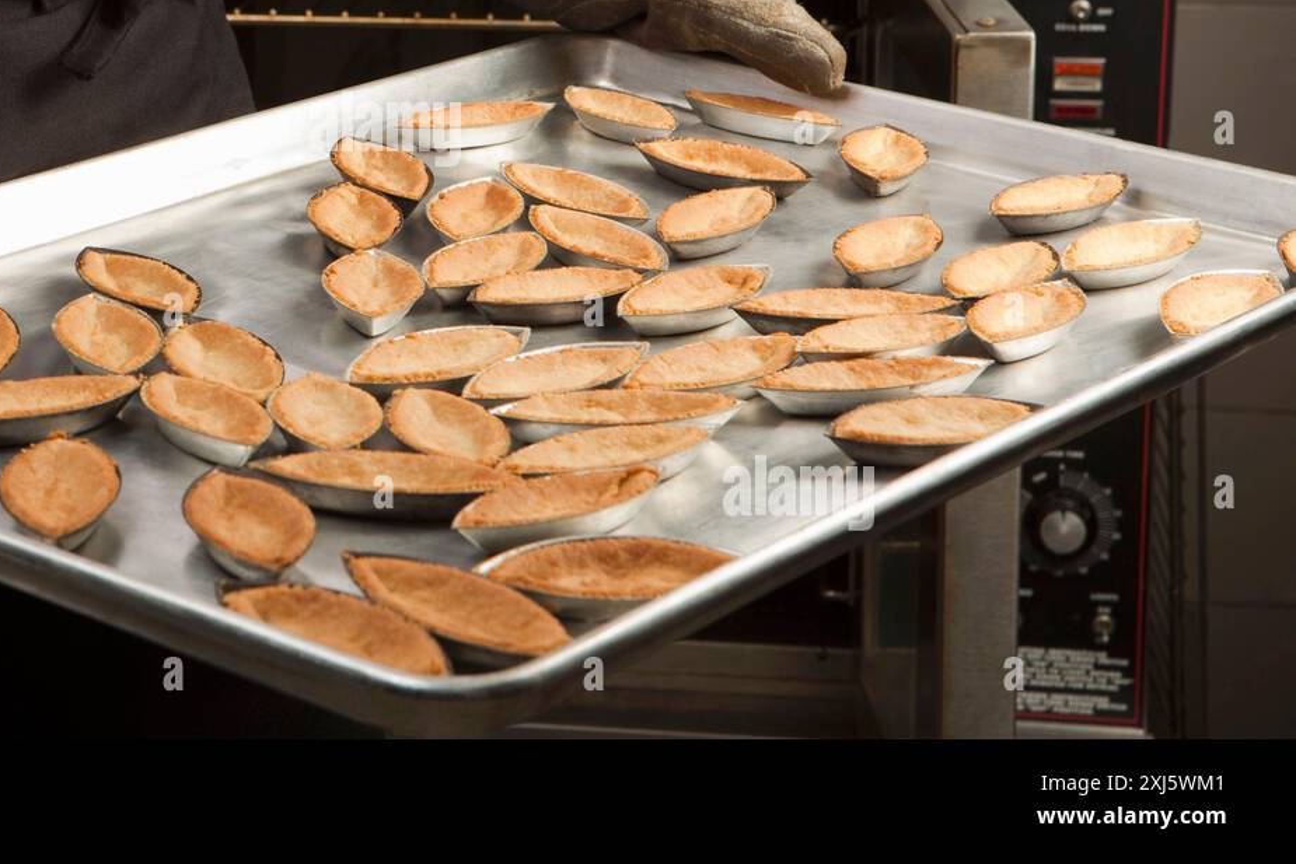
Looking through the camera, the baked pastry shell at <572, 601> is about 102.9 centimeters away.
The length of the baked pastry shell at <572, 601> is about 9.1 centimeters.
